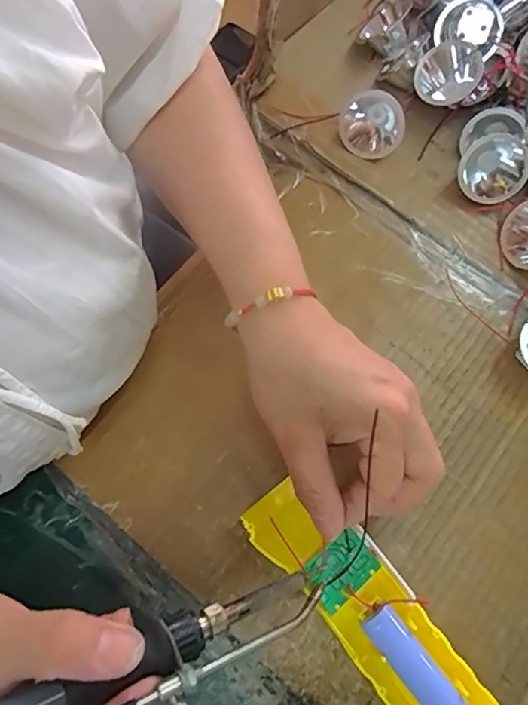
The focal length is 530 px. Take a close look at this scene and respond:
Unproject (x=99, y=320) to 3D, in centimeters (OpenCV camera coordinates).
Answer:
(-7.8, -1.6, 25.2)

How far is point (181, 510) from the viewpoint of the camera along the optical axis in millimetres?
298

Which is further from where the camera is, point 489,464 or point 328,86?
point 328,86

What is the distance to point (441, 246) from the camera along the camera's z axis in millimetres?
348

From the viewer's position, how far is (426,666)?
9.72 inches

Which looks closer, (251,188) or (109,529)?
(251,188)

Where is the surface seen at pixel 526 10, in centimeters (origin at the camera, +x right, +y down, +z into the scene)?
(17.5, -22.7, 34.0)

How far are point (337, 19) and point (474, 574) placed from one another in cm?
39.1

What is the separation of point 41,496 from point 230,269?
0.560ft

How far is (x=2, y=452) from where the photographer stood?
0.786 feet

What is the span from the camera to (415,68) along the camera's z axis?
1.130 ft

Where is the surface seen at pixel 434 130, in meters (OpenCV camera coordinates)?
(0.121, -0.157, 0.367)

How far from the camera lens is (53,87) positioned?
0.180 meters

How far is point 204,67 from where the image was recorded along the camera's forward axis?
0.276m

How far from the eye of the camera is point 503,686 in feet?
0.874

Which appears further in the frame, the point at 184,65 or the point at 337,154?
the point at 337,154

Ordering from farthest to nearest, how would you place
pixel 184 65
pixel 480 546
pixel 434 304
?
pixel 434 304, pixel 480 546, pixel 184 65

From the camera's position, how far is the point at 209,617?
0.221 meters

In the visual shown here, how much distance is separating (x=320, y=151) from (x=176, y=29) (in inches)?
5.33

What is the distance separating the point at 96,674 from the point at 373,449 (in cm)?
13.5

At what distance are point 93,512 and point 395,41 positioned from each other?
368 mm

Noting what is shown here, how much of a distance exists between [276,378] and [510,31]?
29.8cm

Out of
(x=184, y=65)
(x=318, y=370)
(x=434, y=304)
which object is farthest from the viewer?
(x=434, y=304)
